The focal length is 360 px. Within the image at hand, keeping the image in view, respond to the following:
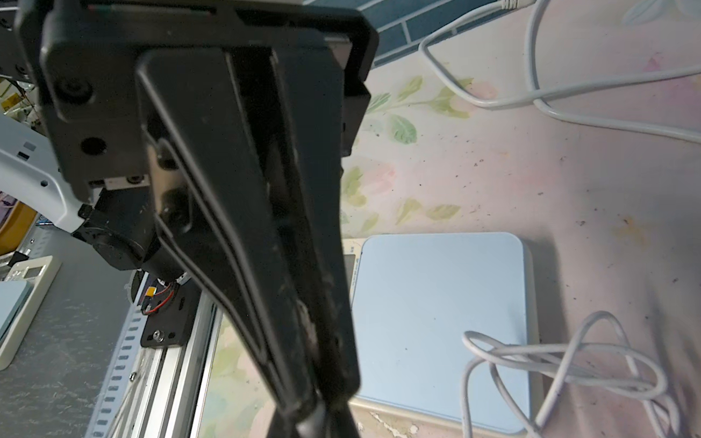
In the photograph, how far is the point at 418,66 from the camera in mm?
473

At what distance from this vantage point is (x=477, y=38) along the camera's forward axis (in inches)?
18.01

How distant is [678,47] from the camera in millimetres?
354

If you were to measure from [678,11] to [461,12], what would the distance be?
0.733ft

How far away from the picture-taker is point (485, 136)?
0.38 meters

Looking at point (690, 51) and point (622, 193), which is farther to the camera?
point (690, 51)

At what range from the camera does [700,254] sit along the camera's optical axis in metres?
0.27

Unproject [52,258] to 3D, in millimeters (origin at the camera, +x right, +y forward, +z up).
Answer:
(-520, 569, -65)

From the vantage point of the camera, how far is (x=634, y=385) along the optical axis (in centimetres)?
25.0

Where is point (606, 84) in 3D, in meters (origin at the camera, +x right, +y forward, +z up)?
(0.227, 0.358, 0.115)

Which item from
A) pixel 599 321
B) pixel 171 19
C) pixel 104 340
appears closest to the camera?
pixel 171 19

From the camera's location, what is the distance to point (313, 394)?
7.8 cm

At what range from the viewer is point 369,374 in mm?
274

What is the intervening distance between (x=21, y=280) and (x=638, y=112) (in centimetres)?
87.4

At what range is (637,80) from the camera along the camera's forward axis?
0.35 meters

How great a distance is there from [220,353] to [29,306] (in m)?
0.41

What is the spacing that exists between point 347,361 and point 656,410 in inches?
9.87

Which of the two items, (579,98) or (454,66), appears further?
(454,66)

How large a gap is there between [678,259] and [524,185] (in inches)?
4.19

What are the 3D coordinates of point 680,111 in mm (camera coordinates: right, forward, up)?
(259, 325, 82)

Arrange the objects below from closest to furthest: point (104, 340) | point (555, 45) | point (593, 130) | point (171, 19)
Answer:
point (171, 19)
point (593, 130)
point (555, 45)
point (104, 340)

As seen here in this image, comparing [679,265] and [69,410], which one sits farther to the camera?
[69,410]

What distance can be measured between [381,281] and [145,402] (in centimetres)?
29.2
